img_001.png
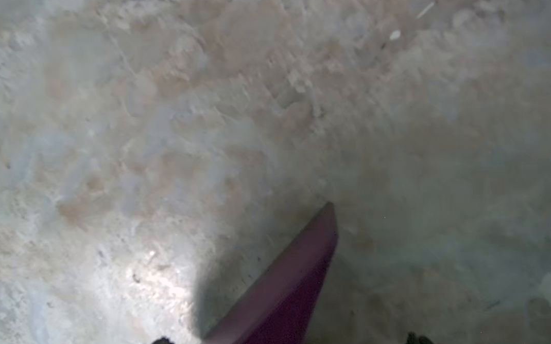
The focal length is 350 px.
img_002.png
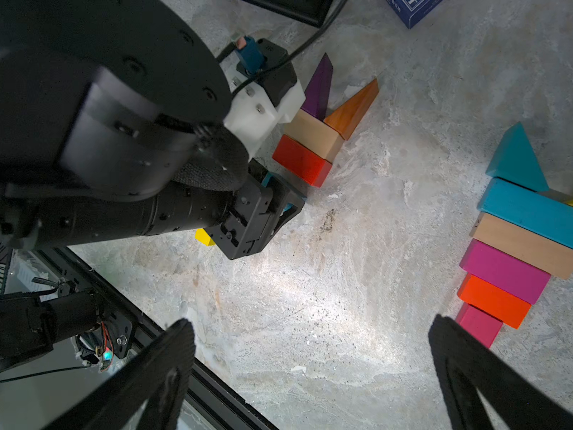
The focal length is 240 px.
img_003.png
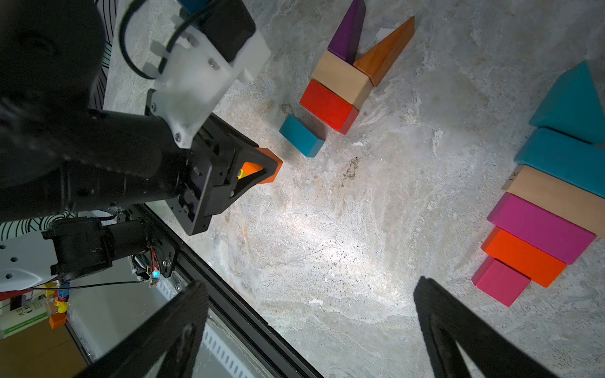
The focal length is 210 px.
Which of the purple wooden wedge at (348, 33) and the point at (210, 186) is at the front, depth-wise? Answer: the point at (210, 186)
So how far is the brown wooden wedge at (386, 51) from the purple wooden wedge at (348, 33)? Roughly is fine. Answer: roughly 47 mm
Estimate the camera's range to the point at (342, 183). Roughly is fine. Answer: roughly 258 mm
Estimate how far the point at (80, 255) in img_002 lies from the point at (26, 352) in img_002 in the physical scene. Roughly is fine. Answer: roughly 158 mm
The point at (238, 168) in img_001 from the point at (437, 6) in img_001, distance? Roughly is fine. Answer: roughly 61 mm
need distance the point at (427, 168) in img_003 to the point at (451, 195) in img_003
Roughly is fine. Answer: roughly 34 mm
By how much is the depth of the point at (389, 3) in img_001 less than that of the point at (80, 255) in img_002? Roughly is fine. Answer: 372 mm
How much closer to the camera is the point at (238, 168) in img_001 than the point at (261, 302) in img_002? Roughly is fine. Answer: 220 mm
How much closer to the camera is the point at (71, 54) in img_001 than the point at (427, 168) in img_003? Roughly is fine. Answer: 129 mm
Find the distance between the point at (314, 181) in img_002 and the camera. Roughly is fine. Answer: roughly 262 mm
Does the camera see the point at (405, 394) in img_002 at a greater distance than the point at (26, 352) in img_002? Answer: nope
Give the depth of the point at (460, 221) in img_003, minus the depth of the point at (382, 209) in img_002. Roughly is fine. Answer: -42 mm
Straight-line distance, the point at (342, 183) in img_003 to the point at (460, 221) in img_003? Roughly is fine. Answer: roughly 125 mm
